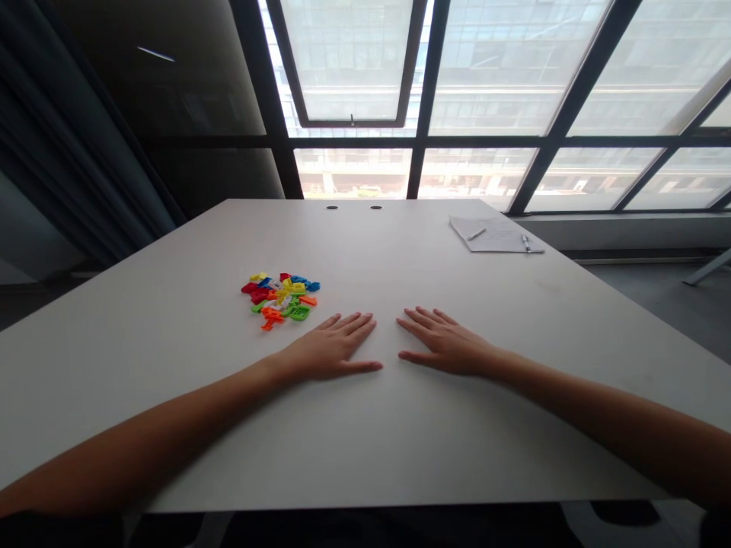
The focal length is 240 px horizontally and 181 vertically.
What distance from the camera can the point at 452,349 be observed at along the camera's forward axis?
34.6cm

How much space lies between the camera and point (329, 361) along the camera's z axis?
345 millimetres

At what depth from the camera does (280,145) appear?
4.680 ft

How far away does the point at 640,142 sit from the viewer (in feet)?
5.240

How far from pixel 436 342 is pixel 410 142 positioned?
1.553m

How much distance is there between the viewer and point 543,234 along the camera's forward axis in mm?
1629

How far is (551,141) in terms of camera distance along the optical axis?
141.4 centimetres

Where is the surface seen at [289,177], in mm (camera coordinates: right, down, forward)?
(-497, -835, 1559)

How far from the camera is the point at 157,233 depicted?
158.3 cm

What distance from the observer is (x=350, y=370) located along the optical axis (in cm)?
35.1

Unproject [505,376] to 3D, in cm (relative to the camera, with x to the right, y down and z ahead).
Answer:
(18.3, 17.8, 30.8)

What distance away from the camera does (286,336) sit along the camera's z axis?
435mm

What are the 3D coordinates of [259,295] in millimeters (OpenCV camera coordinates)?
(-226, 60, 510)
